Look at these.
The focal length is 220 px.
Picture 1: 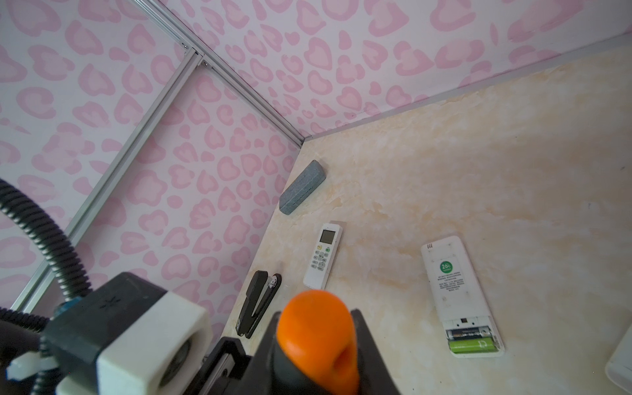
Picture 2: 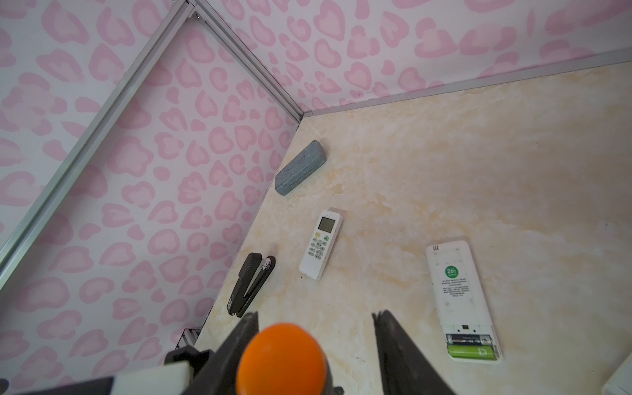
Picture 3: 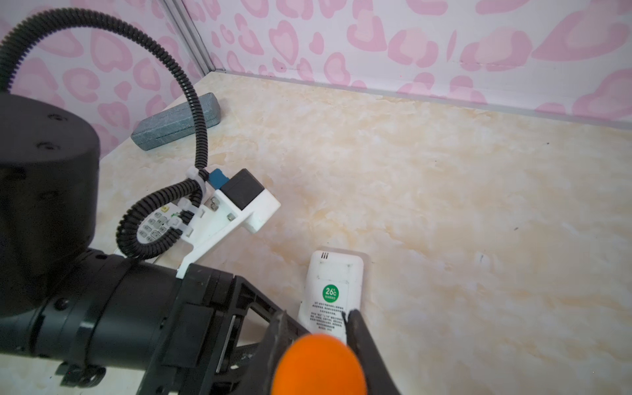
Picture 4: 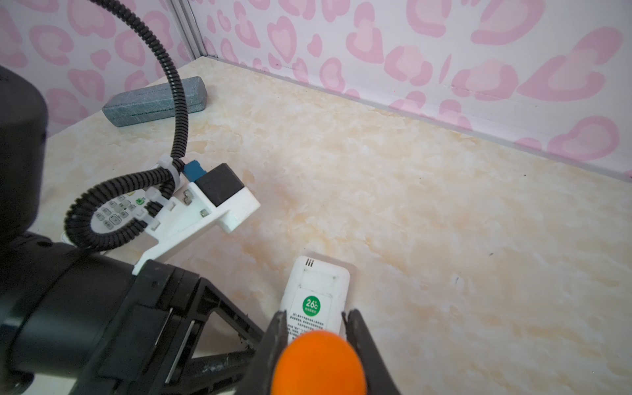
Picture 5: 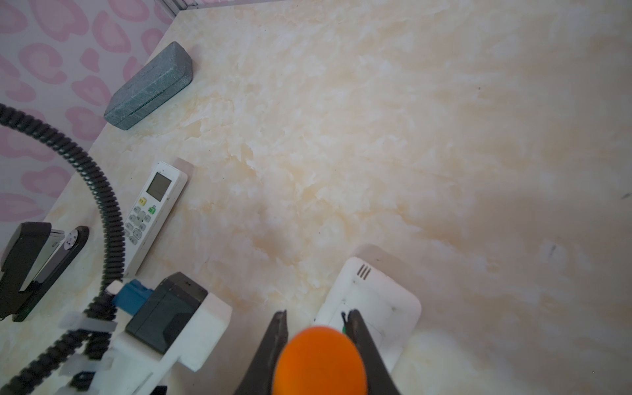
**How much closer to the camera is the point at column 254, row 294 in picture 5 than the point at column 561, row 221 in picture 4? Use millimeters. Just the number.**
41

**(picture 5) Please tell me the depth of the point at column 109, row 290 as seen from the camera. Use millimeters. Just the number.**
123

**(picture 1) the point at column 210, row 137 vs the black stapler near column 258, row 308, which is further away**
point at column 210, row 137

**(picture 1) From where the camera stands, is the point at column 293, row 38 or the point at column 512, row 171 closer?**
point at column 512, row 171

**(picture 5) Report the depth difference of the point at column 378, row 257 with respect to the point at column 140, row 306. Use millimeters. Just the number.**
40

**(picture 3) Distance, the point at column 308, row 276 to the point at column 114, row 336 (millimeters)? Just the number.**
144

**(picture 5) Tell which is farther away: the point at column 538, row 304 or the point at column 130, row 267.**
point at column 130, row 267

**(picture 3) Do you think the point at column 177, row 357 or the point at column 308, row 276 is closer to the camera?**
point at column 177, row 357

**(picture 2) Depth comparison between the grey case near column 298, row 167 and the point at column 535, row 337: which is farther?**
grey case near column 298, row 167

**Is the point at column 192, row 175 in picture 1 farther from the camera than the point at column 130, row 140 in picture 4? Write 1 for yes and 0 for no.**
1

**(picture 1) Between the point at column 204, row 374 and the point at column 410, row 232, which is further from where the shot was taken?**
point at column 410, row 232

